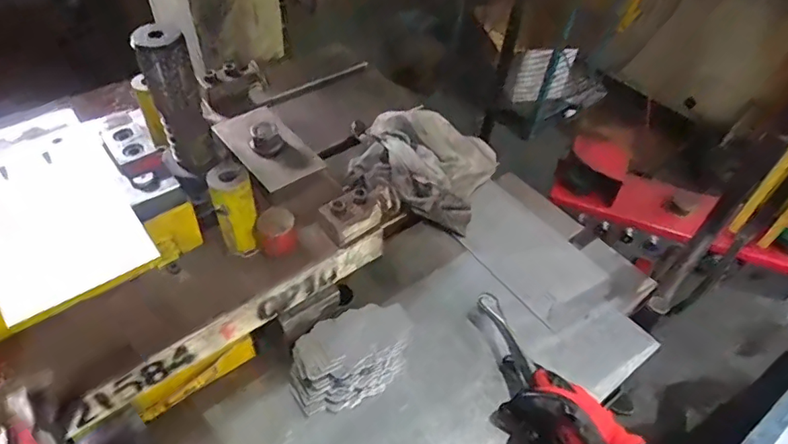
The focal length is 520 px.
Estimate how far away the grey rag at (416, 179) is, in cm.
82.3
